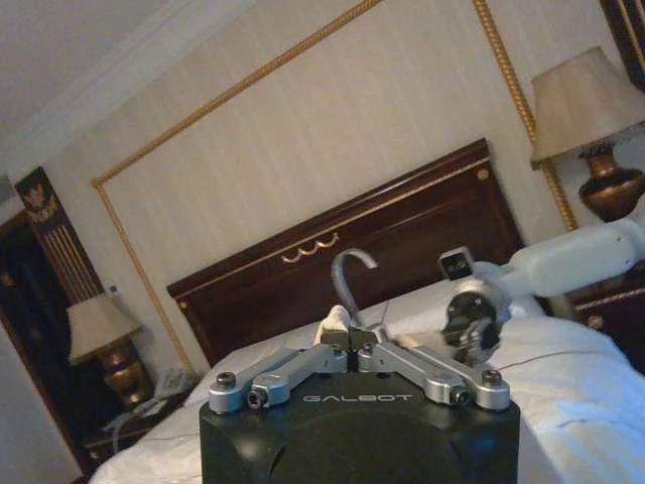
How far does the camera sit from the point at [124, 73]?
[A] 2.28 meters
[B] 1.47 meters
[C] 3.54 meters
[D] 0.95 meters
[A]
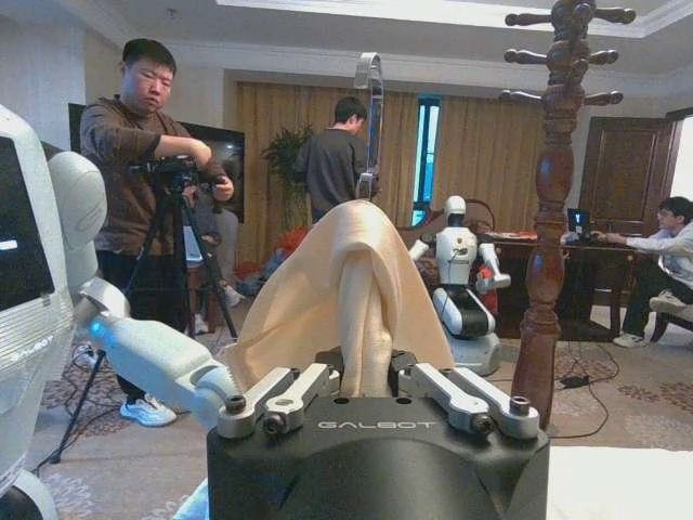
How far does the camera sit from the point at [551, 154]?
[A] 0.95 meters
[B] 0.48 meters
[A]
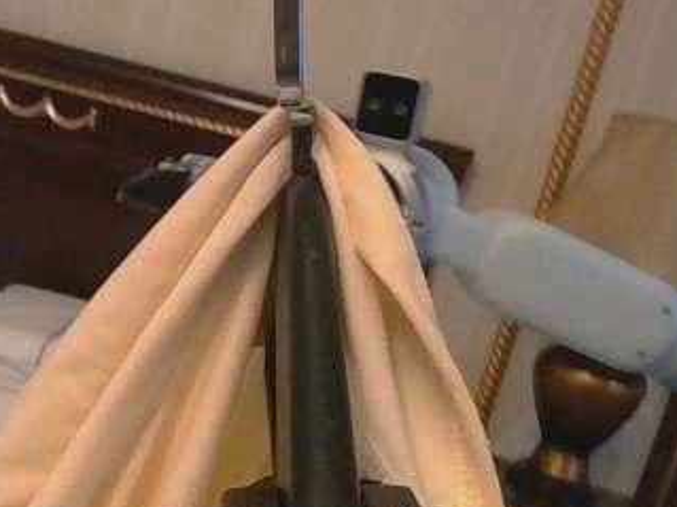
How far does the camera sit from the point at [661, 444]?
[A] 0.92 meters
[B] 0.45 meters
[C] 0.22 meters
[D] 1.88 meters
[D]
